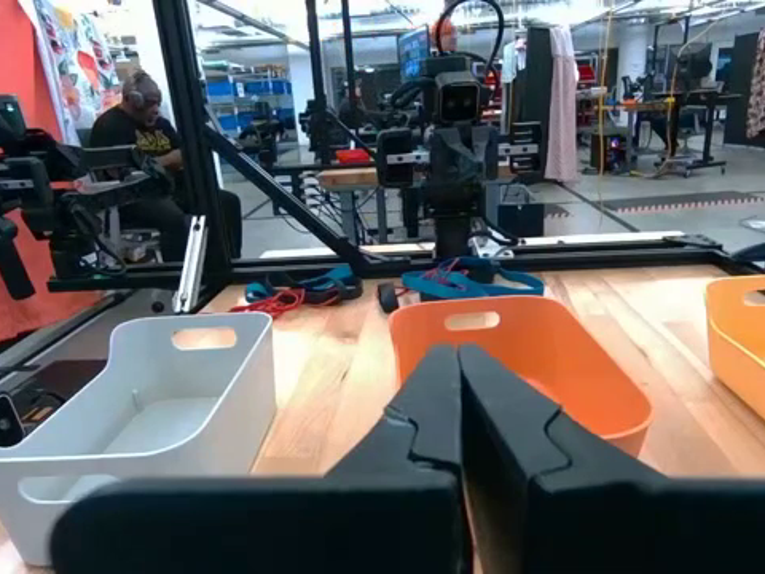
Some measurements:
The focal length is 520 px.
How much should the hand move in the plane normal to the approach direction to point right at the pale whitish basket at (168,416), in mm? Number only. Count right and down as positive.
[-209, 205]

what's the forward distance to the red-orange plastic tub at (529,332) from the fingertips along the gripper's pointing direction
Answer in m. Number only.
0.305

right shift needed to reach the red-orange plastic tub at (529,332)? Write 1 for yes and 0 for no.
1

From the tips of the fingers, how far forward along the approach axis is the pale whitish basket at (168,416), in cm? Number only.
27.8

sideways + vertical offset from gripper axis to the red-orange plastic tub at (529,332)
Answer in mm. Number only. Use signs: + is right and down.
[101, 138]

